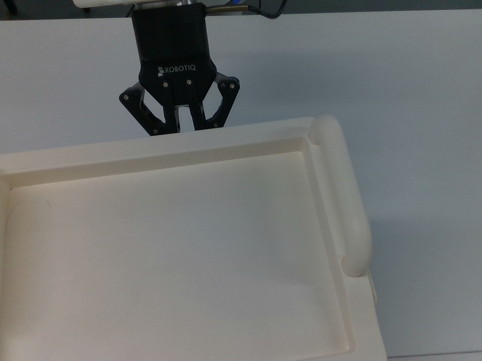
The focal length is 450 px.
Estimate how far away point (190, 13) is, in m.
0.44
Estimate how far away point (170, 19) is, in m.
0.43
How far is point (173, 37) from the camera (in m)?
0.44
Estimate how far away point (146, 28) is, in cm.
43.9
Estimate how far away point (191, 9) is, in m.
0.44
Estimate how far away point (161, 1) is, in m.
0.43
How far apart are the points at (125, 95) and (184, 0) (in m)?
0.12
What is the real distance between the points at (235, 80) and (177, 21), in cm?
8.6
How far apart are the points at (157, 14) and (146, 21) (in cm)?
1.4
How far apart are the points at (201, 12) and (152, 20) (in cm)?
5.2
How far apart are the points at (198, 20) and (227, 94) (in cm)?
8.1
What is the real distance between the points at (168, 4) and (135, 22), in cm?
4.0
